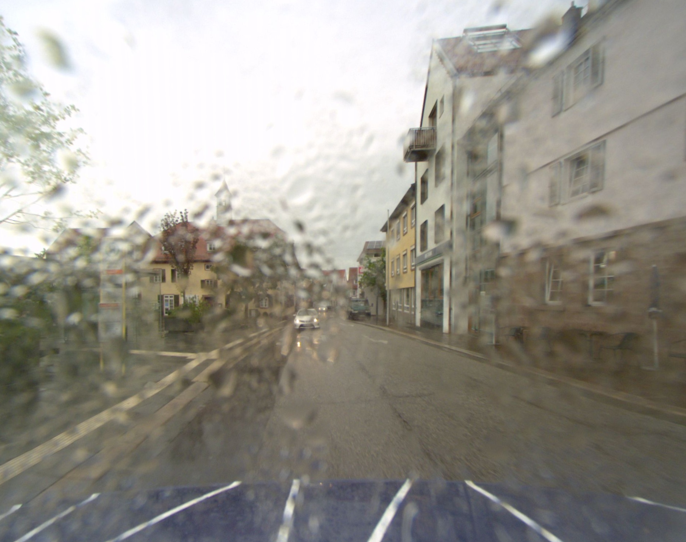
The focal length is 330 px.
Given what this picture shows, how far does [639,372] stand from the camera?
26.4 feet

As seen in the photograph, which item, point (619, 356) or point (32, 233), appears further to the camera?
point (619, 356)

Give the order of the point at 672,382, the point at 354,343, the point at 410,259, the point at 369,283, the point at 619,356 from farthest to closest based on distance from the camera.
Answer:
the point at 369,283 > the point at 410,259 > the point at 354,343 > the point at 619,356 > the point at 672,382

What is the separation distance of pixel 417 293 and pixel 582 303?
15.0m

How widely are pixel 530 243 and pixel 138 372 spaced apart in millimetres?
12210

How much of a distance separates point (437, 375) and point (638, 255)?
5123 mm

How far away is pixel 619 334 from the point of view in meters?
8.68

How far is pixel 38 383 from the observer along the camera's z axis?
19.4 feet

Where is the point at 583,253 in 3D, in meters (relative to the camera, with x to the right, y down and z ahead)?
(6.14, -0.36, 9.84)

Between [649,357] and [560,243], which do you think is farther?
[560,243]

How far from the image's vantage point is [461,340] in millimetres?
14716

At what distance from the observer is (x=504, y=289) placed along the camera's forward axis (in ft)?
42.7

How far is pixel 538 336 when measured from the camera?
1110 centimetres

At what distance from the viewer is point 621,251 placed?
29.1 ft

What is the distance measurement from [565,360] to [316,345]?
815 cm

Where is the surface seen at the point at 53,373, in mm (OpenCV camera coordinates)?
(-6859, 2393, 6815)

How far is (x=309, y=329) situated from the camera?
74.6 feet

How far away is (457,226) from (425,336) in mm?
5286

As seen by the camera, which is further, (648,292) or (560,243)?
(560,243)

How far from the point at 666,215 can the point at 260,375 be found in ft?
30.6

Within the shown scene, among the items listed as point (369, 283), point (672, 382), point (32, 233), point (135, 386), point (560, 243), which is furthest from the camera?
point (369, 283)

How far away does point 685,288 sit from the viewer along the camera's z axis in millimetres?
7547

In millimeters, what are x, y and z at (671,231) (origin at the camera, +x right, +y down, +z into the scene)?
(6447, -704, 7844)
